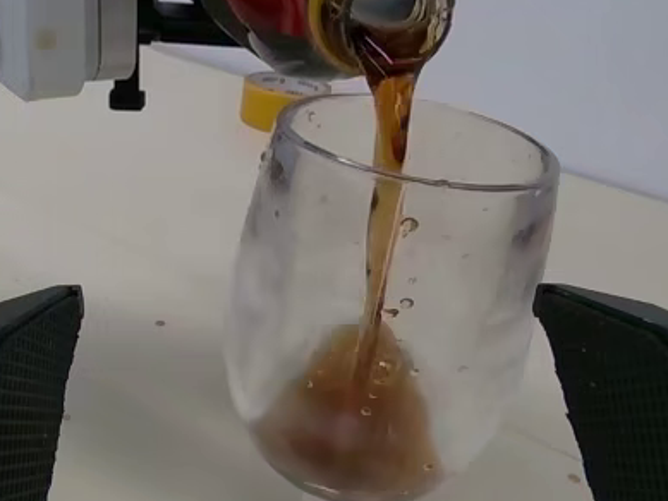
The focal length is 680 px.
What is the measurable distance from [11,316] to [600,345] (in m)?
0.074

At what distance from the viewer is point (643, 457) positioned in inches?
3.26

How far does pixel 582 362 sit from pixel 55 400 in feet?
0.234

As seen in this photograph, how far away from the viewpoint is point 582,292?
0.101 m

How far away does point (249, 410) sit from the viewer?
0.167 meters

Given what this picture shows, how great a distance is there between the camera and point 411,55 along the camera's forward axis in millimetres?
144

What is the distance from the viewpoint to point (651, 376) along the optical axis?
0.082 metres

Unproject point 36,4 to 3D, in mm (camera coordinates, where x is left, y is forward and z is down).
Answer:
(70, 150, -58)

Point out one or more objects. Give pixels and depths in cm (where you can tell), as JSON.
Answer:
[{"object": "drink", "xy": [361, 421], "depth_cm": 15.6}, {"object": "wine glass", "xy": [387, 328]}]

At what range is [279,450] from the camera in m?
0.163

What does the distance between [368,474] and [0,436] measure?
10.7 cm

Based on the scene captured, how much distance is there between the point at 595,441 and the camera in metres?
0.094

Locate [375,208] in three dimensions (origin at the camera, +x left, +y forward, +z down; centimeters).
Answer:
(-0.7, 13.6, -0.8)

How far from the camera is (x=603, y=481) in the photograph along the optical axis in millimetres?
91
